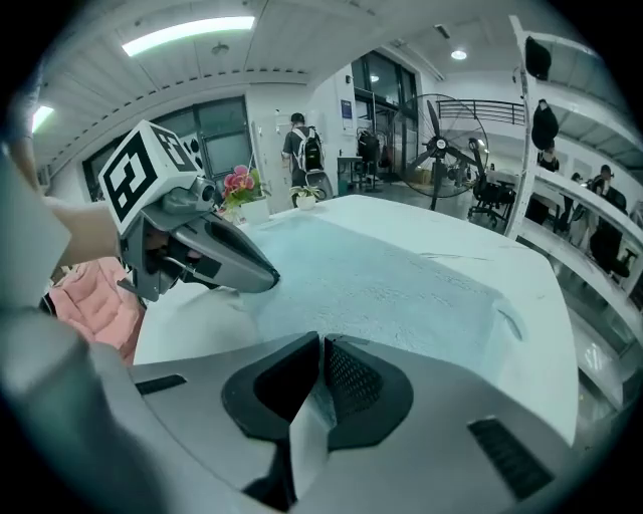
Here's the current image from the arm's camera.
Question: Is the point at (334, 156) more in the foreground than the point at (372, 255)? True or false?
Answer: False.

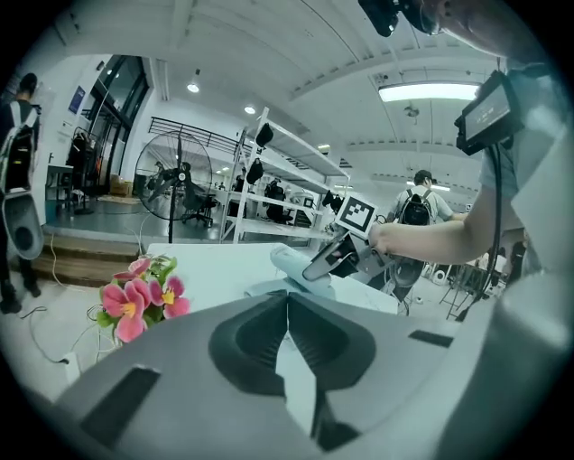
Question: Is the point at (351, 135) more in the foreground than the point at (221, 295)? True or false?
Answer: False.

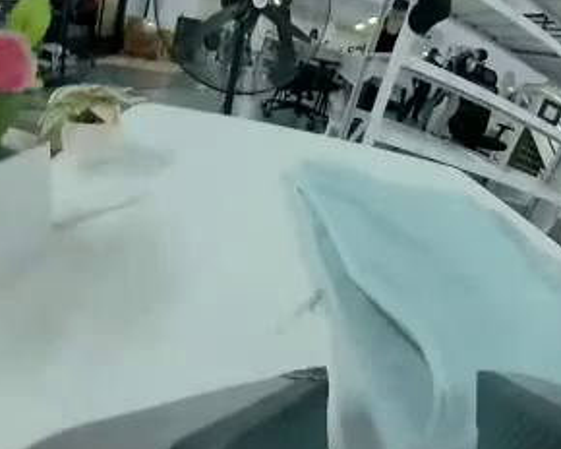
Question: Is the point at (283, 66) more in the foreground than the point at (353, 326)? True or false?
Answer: False.

